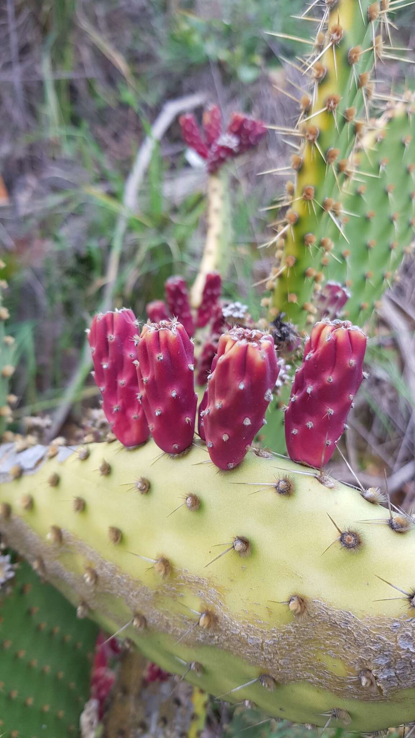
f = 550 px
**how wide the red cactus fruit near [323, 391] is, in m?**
I'd say 0.026 metres.

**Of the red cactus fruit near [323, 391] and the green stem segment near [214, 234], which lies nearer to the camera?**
The red cactus fruit.

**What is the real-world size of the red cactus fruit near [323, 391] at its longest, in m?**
About 0.062 metres.

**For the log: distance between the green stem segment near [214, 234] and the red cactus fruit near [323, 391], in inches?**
Around 9.5 inches, point to point.

